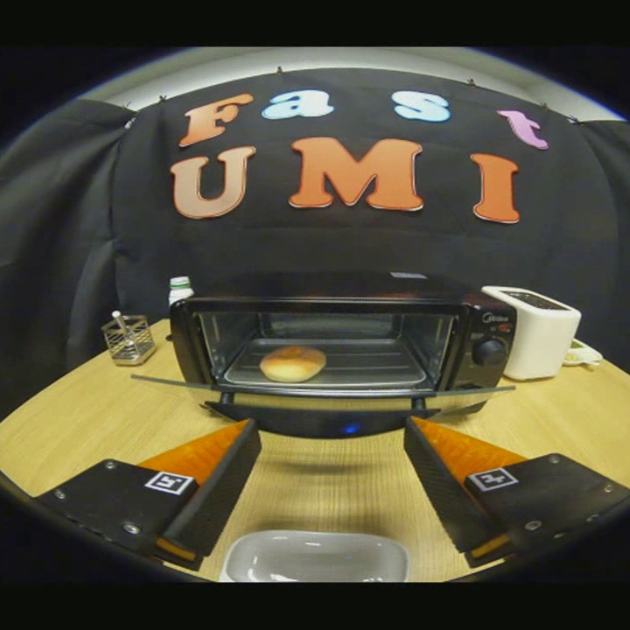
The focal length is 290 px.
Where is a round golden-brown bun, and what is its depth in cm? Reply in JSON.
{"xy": [291, 364], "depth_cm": 37.1}
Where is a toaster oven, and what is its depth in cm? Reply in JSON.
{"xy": [388, 333], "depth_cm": 52.8}
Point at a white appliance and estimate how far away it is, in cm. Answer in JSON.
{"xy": [548, 320], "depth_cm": 38.2}
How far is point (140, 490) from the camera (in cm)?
6.4
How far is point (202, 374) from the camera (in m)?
0.337
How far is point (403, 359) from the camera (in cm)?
43.6
